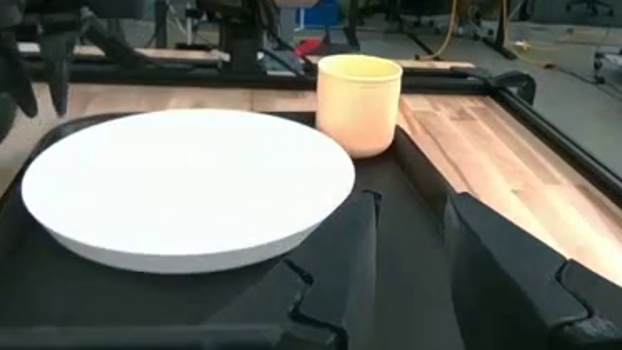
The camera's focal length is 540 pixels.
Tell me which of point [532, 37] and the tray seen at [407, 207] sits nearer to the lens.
the tray seen at [407, 207]

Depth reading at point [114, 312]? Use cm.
34.7 cm

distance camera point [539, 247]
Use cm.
7.7 cm

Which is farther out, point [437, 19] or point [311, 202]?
point [437, 19]

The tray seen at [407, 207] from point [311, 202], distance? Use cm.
8.8 cm

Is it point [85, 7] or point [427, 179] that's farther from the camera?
point [427, 179]

